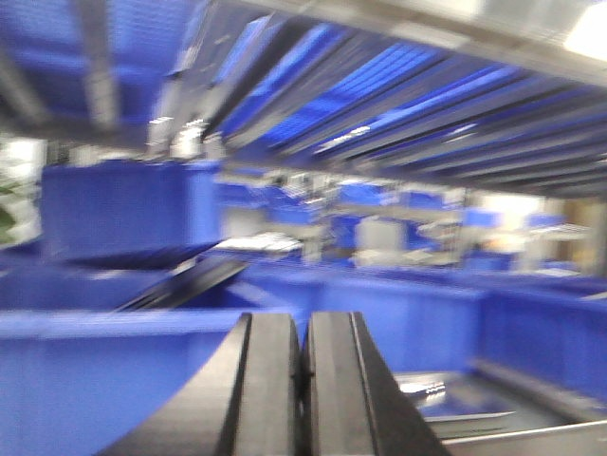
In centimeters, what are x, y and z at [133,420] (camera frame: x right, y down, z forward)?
(-15.8, 21.1, 46.8)

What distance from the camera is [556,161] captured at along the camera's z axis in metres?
1.30

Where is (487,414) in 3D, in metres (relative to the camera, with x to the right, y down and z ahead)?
(0.276, 0.294, 0.670)

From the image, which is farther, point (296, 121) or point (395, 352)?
point (296, 121)

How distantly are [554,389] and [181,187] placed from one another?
823mm

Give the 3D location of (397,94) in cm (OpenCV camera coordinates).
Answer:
(19.1, -20.4, 85.1)

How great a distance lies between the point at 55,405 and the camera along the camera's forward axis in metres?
0.44

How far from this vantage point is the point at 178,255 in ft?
3.35

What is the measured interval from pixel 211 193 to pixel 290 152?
422 millimetres

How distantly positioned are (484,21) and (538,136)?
2.084 ft

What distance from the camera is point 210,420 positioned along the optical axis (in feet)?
0.26

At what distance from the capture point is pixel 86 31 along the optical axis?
0.66 metres

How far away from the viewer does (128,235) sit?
95.1 centimetres

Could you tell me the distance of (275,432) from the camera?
0.08m

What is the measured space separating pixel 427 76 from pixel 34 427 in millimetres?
693

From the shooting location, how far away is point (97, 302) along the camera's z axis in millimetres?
863

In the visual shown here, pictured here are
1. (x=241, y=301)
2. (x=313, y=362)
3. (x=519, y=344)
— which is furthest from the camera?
(x=519, y=344)

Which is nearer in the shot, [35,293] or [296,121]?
[35,293]

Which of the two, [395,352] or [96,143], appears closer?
[395,352]

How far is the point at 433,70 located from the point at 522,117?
0.36 meters

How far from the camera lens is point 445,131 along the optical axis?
1.19 metres

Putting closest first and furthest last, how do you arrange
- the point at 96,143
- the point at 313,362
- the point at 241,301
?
the point at 313,362 < the point at 241,301 < the point at 96,143

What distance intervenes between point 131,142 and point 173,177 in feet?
1.17
